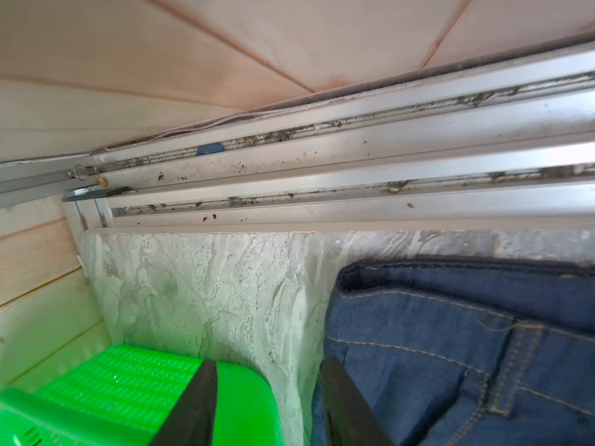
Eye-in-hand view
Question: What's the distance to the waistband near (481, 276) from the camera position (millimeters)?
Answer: 154

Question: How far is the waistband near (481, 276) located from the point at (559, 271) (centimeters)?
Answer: 3.0

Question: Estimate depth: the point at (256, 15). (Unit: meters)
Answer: 0.066

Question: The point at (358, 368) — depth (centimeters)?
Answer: 18.4

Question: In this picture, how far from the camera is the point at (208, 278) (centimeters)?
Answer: 20.9

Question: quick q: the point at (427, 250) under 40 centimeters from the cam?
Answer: yes

